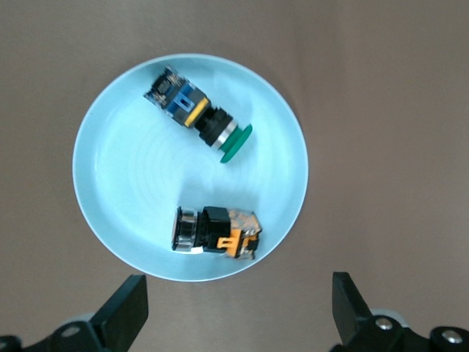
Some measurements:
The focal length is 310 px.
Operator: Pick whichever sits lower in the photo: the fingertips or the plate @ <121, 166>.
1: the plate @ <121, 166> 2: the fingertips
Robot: 2: the fingertips
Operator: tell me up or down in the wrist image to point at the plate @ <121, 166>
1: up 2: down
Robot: 1: up
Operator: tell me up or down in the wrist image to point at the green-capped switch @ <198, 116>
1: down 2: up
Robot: 2: up
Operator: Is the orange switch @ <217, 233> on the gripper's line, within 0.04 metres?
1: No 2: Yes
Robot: 2: Yes
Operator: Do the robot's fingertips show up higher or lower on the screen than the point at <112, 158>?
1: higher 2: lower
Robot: 2: lower
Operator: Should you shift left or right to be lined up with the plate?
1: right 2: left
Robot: 2: left
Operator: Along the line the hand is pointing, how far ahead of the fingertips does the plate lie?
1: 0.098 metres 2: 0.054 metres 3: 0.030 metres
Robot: 1: 0.098 metres
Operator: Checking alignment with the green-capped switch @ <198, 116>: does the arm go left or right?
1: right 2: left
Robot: 2: left
